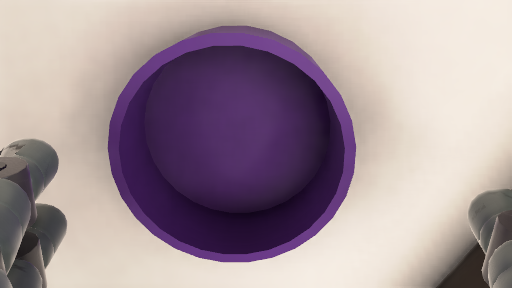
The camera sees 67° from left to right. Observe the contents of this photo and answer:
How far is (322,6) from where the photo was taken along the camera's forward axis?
0.155 meters

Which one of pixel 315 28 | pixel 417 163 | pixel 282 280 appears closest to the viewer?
pixel 315 28

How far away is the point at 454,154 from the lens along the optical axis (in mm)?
176

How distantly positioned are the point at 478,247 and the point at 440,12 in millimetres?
112

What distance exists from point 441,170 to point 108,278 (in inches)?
6.90

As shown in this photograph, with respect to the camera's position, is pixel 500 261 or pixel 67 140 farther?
pixel 67 140

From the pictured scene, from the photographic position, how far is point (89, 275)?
8.03 inches

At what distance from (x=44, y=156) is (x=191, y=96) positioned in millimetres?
66

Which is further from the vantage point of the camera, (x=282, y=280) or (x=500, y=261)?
(x=282, y=280)

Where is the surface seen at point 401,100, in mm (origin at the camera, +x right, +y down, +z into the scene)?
(63, -19, 168)

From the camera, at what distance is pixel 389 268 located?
19.9 cm

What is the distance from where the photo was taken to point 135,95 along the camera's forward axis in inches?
5.37

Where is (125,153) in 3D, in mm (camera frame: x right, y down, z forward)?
(-50, 4, 147)

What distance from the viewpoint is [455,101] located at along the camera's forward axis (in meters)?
0.167

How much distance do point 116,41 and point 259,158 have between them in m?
0.078

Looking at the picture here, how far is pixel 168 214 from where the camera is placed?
0.534 feet

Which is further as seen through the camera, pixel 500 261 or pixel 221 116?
pixel 221 116

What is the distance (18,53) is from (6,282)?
0.423ft

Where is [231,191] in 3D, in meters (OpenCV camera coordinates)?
(-0.011, 0.022, 0.181)

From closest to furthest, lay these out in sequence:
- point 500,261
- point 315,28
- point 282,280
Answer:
point 500,261 < point 315,28 < point 282,280

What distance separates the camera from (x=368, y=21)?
156 millimetres

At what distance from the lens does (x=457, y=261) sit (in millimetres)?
196

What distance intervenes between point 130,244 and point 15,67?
97 mm
